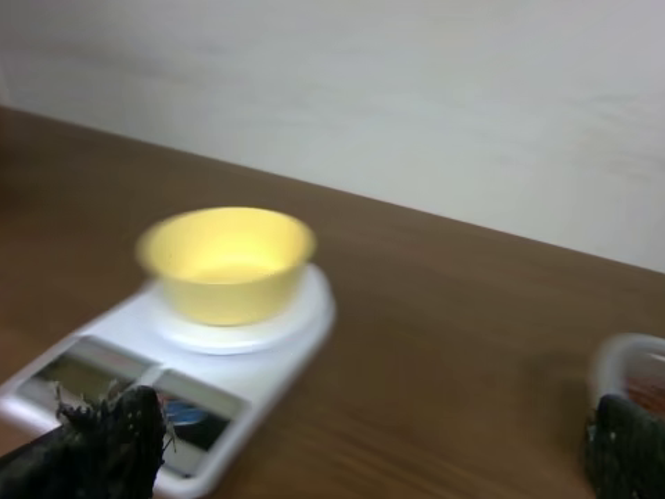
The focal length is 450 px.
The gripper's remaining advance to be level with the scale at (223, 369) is 171 mm.
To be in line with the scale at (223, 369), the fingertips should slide 108 mm to the left.
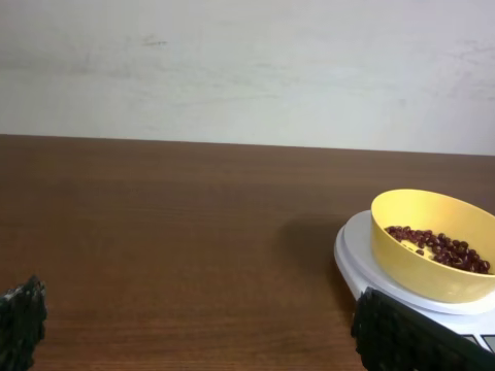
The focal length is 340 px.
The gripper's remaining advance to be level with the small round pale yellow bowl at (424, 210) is 226 mm.
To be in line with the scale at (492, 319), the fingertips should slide 244 mm to the right.
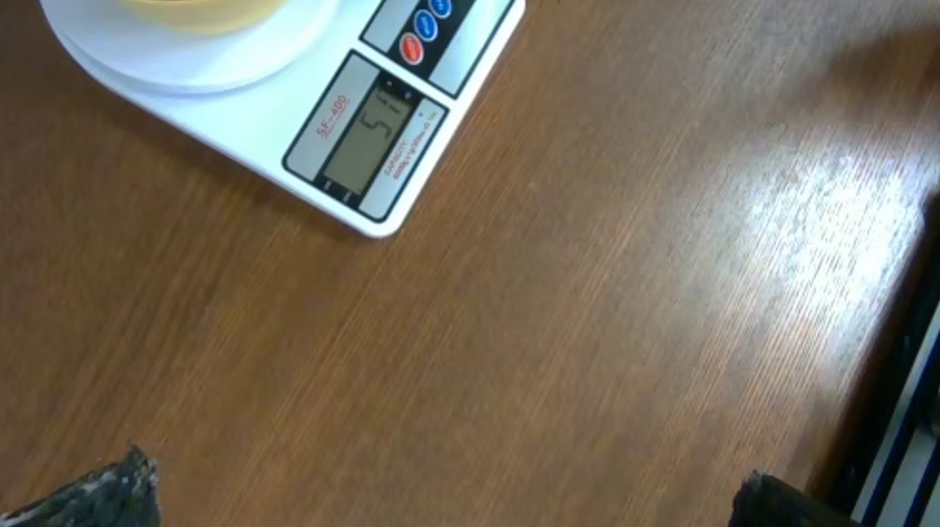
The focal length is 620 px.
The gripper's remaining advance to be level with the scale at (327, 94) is 235 mm.
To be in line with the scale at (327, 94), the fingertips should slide 60 mm to the left.
